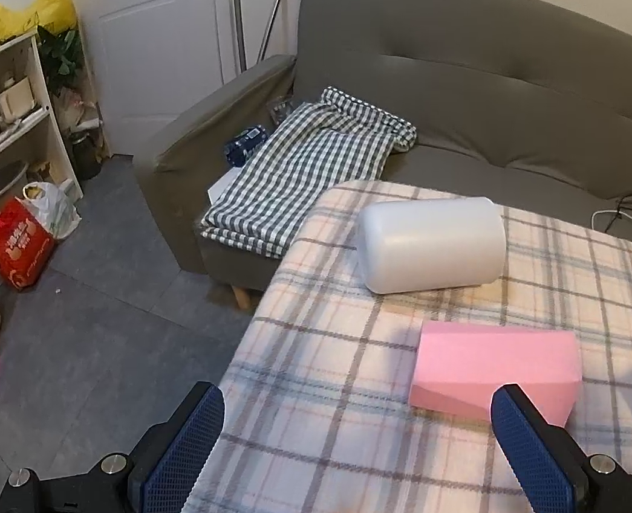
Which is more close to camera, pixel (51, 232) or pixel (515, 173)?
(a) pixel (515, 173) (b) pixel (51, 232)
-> a
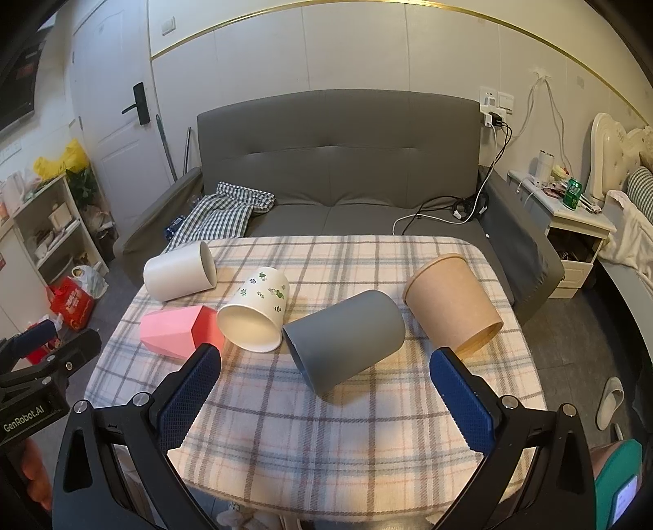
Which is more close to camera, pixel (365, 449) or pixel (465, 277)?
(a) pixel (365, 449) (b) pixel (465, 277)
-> a
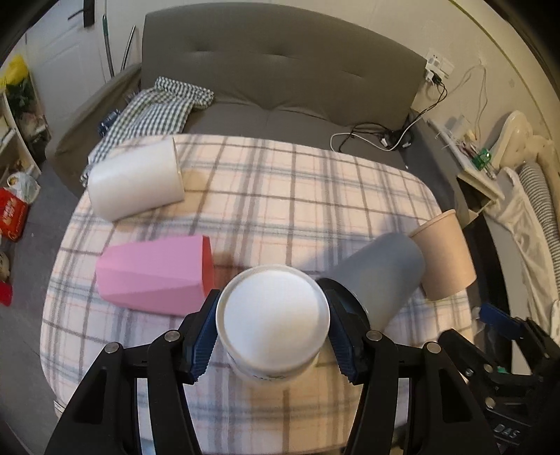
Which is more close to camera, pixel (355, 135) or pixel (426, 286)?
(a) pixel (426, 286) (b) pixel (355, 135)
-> a
